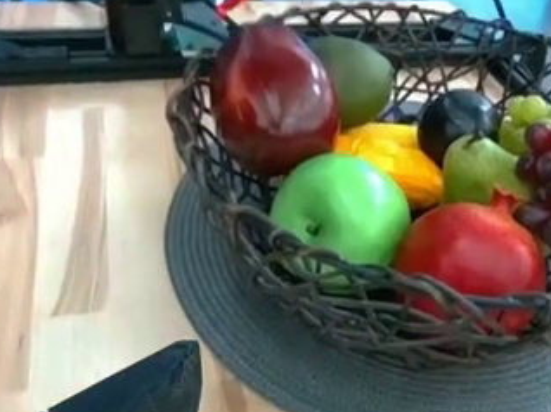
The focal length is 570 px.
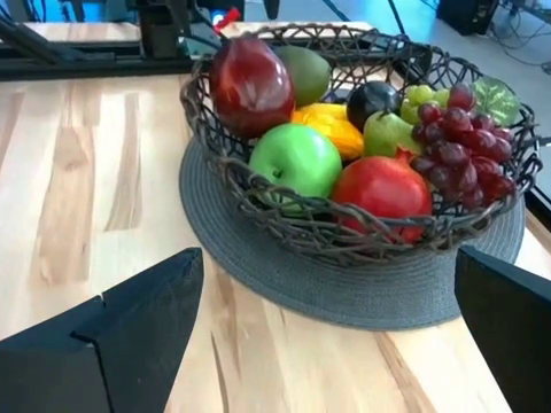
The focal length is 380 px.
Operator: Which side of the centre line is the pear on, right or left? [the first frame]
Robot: right
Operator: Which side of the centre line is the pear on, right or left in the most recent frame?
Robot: right
